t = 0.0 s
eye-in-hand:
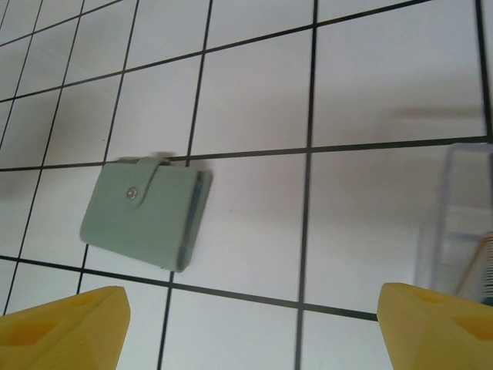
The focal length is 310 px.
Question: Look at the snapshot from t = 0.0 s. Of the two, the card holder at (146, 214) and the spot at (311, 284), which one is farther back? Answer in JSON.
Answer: {"value": "card holder at (146, 214)"}

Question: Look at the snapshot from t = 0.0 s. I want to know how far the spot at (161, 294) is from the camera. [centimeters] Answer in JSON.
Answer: {"value_cm": 22.9}

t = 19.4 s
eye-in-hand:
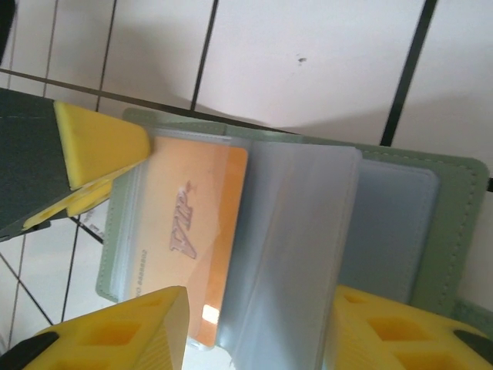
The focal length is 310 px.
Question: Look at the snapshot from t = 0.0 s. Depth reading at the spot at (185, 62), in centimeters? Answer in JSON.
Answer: {"value_cm": 27.8}

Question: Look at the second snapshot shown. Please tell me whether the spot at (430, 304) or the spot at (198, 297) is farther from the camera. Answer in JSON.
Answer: {"value": "spot at (198, 297)"}

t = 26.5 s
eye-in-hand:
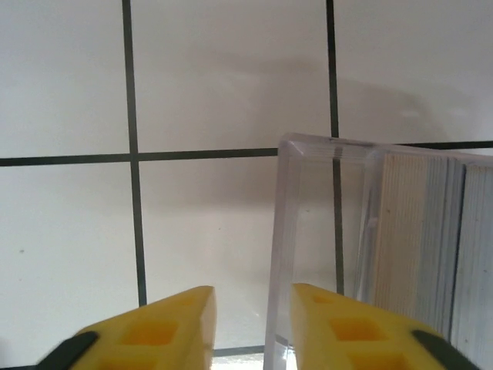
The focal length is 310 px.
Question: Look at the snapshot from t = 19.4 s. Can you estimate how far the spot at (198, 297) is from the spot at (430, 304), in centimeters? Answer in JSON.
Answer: {"value_cm": 8.7}

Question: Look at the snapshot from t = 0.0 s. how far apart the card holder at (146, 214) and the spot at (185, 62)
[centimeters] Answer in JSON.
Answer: {"value_cm": 14.5}

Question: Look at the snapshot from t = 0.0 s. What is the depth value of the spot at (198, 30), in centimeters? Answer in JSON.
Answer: {"value_cm": 28.1}

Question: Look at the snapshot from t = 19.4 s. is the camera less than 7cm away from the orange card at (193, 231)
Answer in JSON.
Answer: {"value": false}

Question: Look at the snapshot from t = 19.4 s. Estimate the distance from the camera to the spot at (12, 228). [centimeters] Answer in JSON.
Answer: {"value_cm": 11.8}

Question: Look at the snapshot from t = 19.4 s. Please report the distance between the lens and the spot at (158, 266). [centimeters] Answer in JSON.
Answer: {"value_cm": 14.1}

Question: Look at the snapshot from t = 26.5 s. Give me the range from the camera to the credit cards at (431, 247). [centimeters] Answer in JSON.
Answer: {"value_cm": 15.9}

